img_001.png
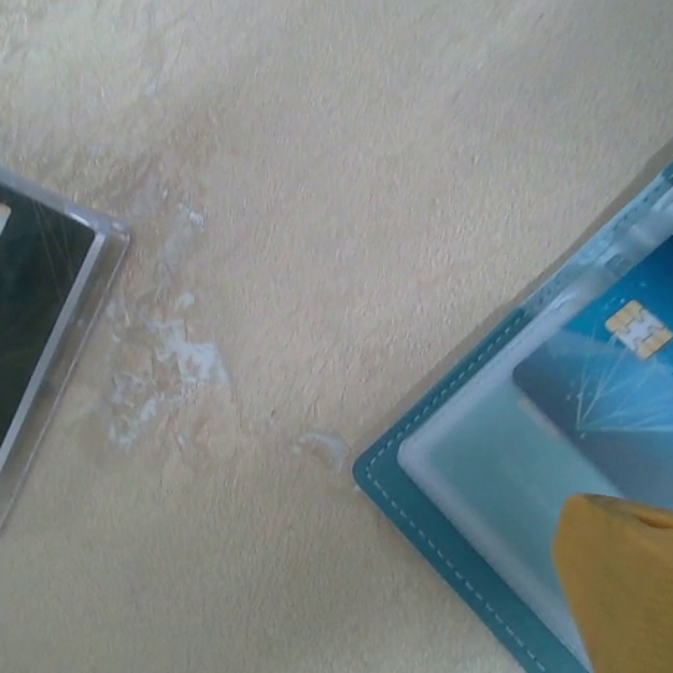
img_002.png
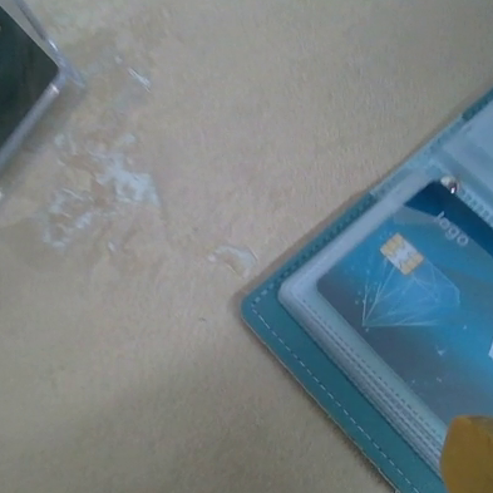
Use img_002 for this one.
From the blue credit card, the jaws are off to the left as seen in the photo.
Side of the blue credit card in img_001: right.
